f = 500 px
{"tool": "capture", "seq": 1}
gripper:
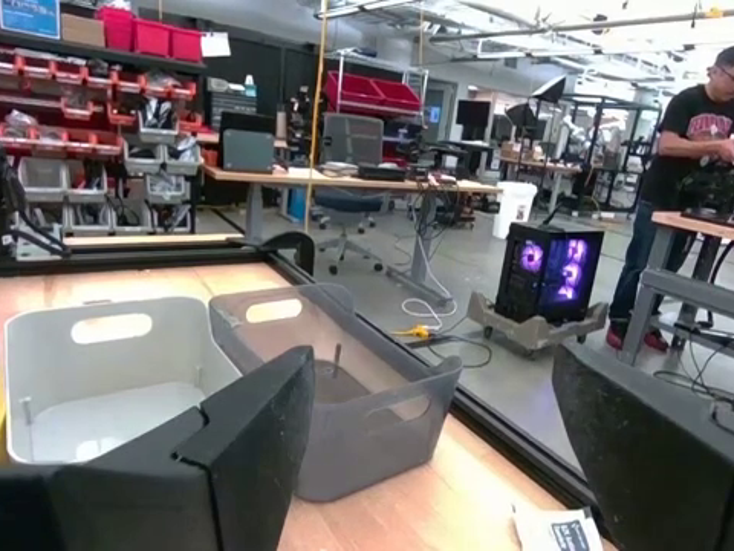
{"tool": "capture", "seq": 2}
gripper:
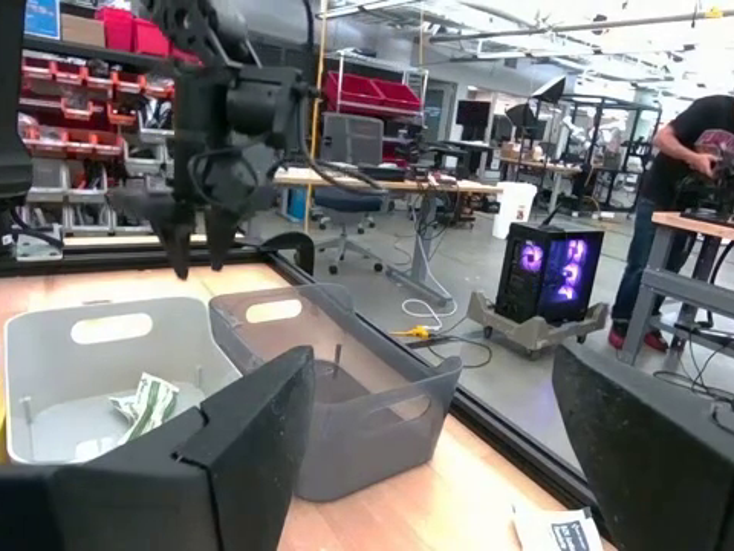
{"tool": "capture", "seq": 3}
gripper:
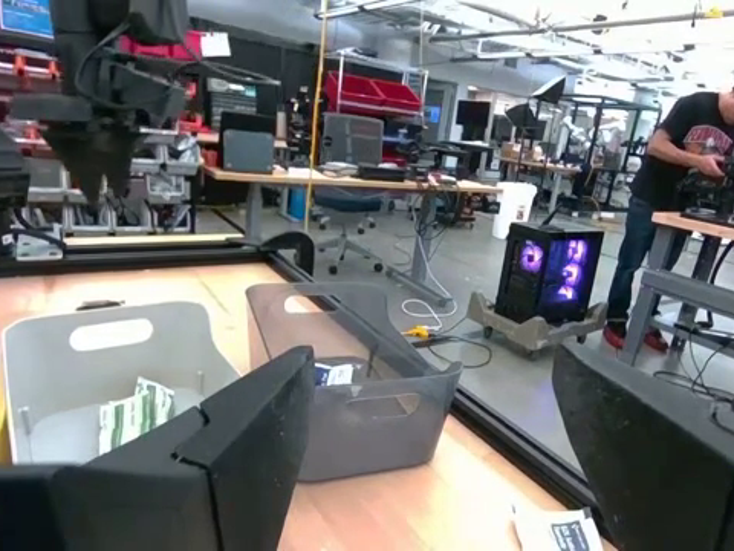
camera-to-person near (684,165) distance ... 2.18 m.
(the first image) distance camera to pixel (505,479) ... 0.38 m.
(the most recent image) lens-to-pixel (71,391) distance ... 0.40 m.
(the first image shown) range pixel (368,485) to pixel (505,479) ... 0.11 m.
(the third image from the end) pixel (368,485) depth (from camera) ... 0.36 m.
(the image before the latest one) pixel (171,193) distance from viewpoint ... 0.49 m.
